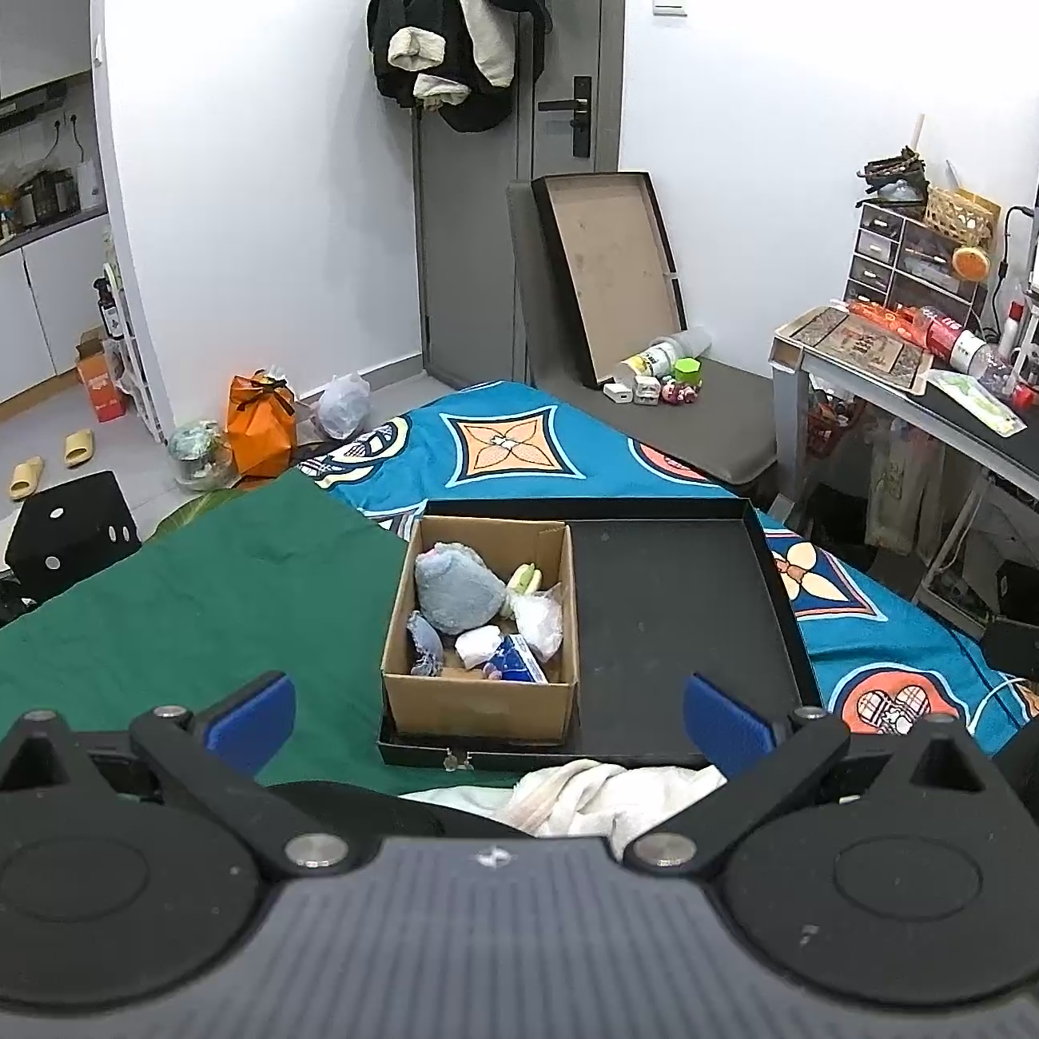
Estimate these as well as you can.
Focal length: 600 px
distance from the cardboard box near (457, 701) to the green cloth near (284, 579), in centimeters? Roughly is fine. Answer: Just about 31 cm.
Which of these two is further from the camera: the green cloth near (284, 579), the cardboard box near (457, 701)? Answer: I'd go with the green cloth.
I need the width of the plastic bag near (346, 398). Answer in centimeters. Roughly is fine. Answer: I'd say 14 cm.
